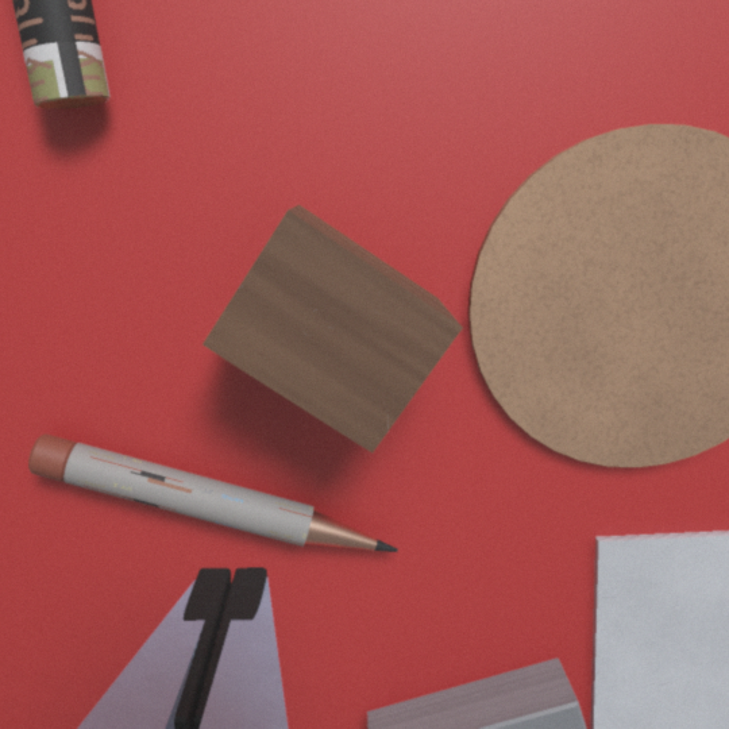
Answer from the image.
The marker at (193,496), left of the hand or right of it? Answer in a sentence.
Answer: The lateral correction needed for the marker at (193,496) is to the left.
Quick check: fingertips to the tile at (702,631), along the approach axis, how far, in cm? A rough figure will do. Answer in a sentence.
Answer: Along the gripper's pointing direction, the tile at (702,631) lies ahead of the fingertips by 8 cm.
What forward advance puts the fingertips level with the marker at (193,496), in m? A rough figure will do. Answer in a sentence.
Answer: Ignoring sideways offset, the marker at (193,496) is ahead of the fingertips along the gripper's pointing direction by 0.07 m.
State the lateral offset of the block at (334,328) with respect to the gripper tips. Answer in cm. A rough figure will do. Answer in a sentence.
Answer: To be in line with the block at (334,328), the fingertips should slide 2 cm right.
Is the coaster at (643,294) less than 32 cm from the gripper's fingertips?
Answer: yes
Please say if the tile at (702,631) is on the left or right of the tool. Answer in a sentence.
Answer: With respect to the fingers, the tile at (702,631) is located on the right.
